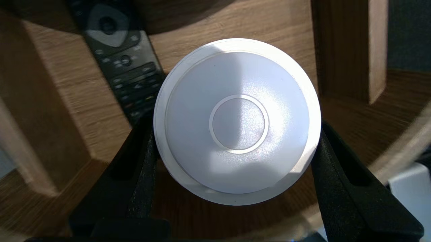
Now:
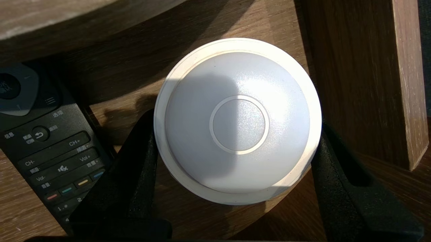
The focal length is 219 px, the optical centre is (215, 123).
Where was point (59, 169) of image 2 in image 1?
[135, 87]
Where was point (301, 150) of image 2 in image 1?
moved
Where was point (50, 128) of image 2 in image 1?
[132, 57]
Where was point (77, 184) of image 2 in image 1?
[145, 98]
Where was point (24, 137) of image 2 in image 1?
[115, 62]
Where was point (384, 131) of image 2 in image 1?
[357, 77]
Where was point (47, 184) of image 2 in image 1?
[126, 96]
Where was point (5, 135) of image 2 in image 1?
[103, 60]
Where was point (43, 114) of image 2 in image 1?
[128, 47]
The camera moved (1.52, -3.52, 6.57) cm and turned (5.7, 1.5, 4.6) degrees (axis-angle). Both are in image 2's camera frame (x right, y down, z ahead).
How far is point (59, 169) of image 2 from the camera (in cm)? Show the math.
Match in image 1: (135, 87)
Lens distortion: small
Corrected for the turn = (135, 87) rotated by (-5.7, -1.5, -4.6) degrees = (127, 116)
Disparity in x = 127 - 59 = 68 px
Pixels from centre = 127 - 215 = -88 px
Depth = (focal length × move right - pixels from centre × move ahead) / disparity = (219 × 1.52 - (-88) × 6.57) / 68 = (332.88 - (-578.16)) / 68 = 911.04 / 68 = 13.4 cm
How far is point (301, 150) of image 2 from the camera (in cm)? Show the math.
Match in image 1: it moved, so can't triangulate
Depth ≈ 9.1 cm
